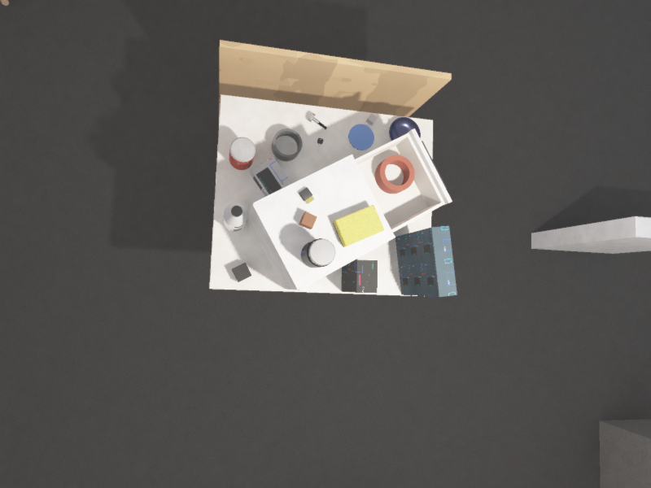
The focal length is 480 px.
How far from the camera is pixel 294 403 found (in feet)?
7.32

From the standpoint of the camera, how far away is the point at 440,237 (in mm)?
1311

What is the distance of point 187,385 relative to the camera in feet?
7.00

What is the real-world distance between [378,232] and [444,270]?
22.0 centimetres

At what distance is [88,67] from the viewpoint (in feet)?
7.06

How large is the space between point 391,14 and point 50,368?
2.36 m

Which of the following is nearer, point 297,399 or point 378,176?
point 378,176

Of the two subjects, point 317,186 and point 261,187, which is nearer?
point 317,186

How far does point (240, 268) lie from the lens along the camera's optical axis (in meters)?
1.41

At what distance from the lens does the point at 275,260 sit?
1345mm

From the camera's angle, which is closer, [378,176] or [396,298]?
[378,176]

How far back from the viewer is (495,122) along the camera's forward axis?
2593mm

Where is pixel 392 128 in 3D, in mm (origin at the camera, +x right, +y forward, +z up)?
(224, 1593, 388)

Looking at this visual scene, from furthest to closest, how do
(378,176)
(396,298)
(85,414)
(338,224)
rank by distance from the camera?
1. (396,298)
2. (85,414)
3. (378,176)
4. (338,224)

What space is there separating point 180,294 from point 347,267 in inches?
40.03

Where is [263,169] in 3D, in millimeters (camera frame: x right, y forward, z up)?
(-189, 1449, 226)

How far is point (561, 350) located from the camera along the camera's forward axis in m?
2.57

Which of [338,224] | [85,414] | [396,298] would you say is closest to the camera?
[338,224]

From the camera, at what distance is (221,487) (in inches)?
83.90

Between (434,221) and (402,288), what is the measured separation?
1.00 meters

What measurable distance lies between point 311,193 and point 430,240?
1.175 feet

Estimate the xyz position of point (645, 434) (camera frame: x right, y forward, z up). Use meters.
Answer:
(1.573, 2.341, -0.938)

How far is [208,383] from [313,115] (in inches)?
51.79
